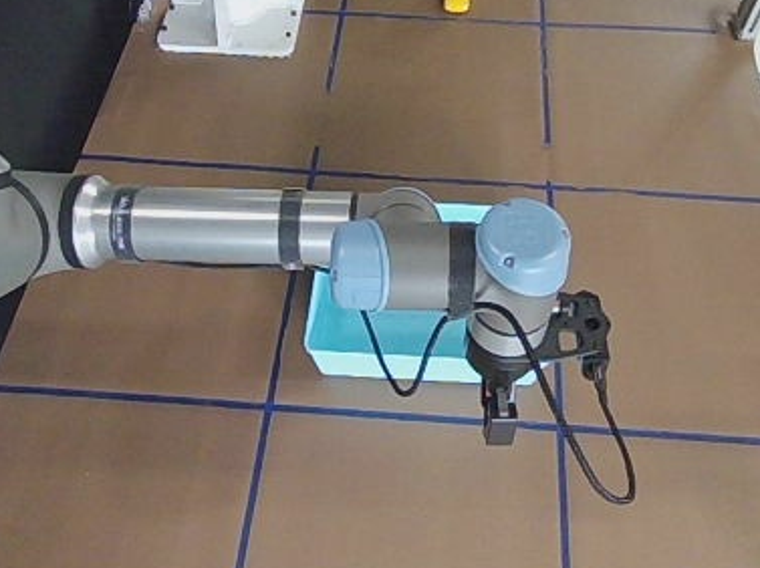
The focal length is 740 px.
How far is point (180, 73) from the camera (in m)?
1.394
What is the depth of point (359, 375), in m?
1.043
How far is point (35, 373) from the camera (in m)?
1.051
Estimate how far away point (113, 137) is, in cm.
129.8
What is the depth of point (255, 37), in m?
1.423
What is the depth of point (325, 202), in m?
0.728
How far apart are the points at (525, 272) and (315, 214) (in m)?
0.238
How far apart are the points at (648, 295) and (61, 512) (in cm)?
86.0
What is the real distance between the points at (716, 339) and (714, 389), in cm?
8.0
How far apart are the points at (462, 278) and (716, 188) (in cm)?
79.8
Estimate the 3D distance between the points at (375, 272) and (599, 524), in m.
0.557
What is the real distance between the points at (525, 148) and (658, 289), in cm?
32.7
